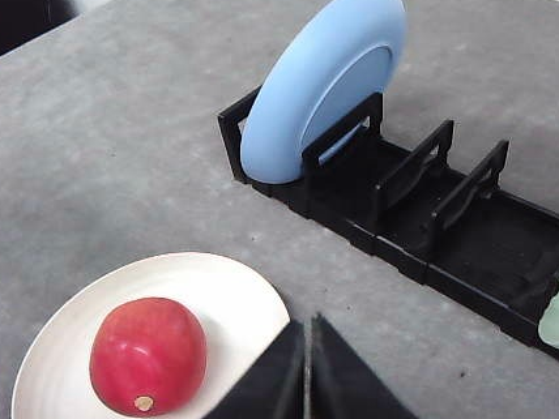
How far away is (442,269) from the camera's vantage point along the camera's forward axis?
0.453 m

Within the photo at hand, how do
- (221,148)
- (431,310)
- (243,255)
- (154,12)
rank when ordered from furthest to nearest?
(154,12) → (221,148) → (243,255) → (431,310)

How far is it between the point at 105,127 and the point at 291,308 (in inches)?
13.98

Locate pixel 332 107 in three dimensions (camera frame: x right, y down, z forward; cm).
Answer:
(4.3, -8.3, 47.6)

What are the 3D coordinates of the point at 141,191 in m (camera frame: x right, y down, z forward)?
(-0.140, -0.019, 0.608)

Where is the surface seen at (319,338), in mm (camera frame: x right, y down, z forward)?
(8, 26, 118)

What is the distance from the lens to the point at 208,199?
1.920ft

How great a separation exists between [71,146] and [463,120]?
43.4 centimetres

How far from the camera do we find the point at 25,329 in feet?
1.657

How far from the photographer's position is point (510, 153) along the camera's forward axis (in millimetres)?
565

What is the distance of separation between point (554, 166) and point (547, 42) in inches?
8.75

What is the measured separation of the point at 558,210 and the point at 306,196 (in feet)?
0.719

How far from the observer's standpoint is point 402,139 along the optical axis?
23.78 inches

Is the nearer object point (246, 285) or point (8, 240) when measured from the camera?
point (246, 285)

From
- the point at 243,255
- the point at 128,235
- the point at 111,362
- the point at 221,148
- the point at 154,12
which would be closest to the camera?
the point at 111,362

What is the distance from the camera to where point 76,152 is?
0.673 meters

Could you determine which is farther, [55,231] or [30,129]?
[30,129]

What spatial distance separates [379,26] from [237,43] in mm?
375

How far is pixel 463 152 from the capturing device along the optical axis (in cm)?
57.7

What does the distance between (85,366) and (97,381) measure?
3.03 inches

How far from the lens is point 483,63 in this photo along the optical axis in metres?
0.678

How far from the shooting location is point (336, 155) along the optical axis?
542mm

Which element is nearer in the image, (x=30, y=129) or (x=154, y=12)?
(x=30, y=129)
